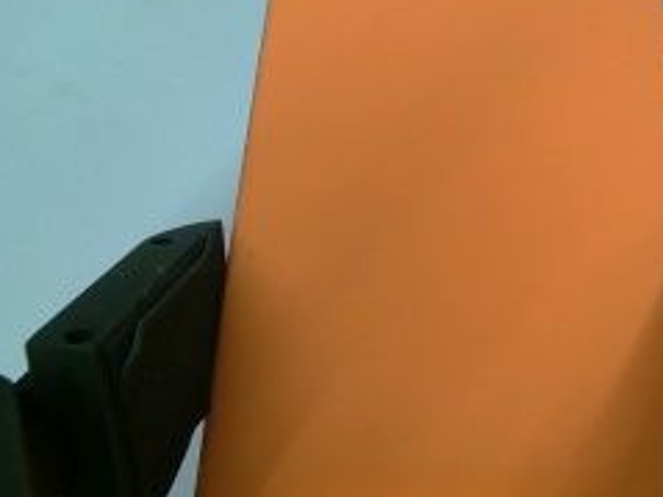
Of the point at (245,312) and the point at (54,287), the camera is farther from the point at (54,287).
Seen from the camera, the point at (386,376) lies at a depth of 8.2 centimeters.
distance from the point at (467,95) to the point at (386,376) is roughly 4.6 centimeters
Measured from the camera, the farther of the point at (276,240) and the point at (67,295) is the point at (67,295).
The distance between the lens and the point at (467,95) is 9.5 centimeters.
